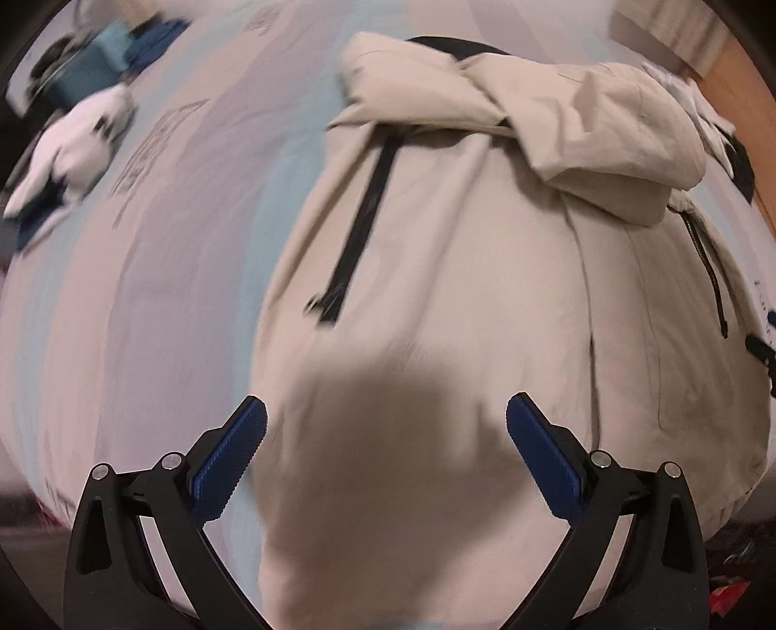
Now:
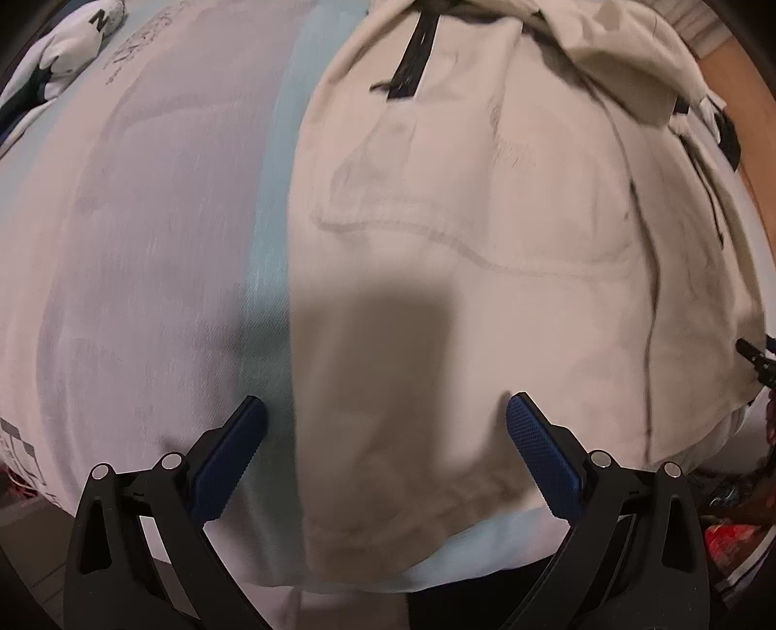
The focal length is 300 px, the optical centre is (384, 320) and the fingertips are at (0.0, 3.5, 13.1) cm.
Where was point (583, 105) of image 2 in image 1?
[550, 240]
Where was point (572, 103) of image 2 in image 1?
[537, 241]
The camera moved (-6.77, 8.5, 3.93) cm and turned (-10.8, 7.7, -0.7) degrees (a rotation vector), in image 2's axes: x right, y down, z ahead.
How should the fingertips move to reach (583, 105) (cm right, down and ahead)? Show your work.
In image 1: (550, 240)
Lens distortion: too large to triangulate
Estimated depth ≈ 14.4 cm
Right of the camera ≈ 15.0 cm
Down from the camera ≈ -16.3 cm
Offset = (right, down, depth) - fingertips = (15.0, -16.3, 14.4) - (0.0, 3.5, 13.1) = (15.0, -19.8, 1.3) cm
Is that point where the fingertips would close? no
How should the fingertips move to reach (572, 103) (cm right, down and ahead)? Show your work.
In image 1: (537, 241)
Lens distortion: too large to triangulate
Estimated depth ≈ 14.2 cm
Right of the camera ≈ 13.7 cm
Down from the camera ≈ -15.9 cm
Offset = (right, down, depth) - fingertips = (13.7, -15.9, 14.2) - (0.0, 3.5, 13.1) = (13.7, -19.4, 1.1) cm
Is that point where the fingertips would close? no
